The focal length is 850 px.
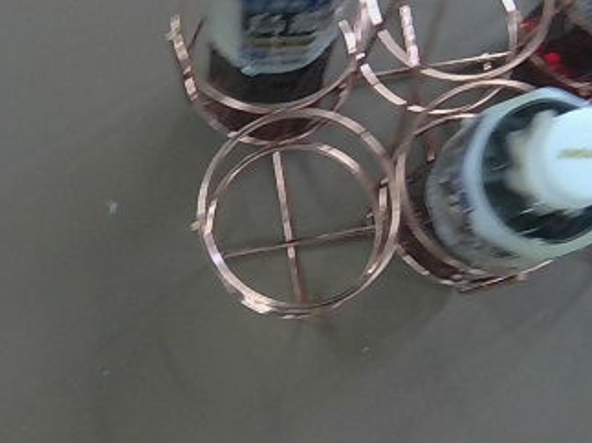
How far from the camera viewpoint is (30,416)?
1.480ft

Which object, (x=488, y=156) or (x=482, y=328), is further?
(x=482, y=328)

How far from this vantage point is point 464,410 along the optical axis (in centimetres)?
46.1

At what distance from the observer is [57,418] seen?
452mm

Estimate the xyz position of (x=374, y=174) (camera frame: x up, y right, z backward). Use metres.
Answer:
(0.026, 0.044, -0.475)

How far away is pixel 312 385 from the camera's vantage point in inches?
18.08

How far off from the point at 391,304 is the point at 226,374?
0.10 m

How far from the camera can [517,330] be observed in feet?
1.53

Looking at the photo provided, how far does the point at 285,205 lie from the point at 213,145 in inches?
2.07

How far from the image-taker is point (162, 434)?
453 millimetres

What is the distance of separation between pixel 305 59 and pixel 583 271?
20.3cm

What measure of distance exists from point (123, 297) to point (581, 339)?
25.0cm

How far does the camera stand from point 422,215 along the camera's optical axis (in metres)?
0.44

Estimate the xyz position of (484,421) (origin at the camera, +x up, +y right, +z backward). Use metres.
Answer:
(-0.107, 0.101, -0.460)

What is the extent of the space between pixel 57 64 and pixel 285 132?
134 millimetres

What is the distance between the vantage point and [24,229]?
46.4 cm

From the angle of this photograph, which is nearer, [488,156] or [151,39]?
[488,156]

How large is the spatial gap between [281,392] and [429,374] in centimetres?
8.0

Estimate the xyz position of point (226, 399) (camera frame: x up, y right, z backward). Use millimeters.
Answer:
(-94, -37, -456)

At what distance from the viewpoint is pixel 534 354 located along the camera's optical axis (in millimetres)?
466

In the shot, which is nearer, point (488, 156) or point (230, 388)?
point (488, 156)
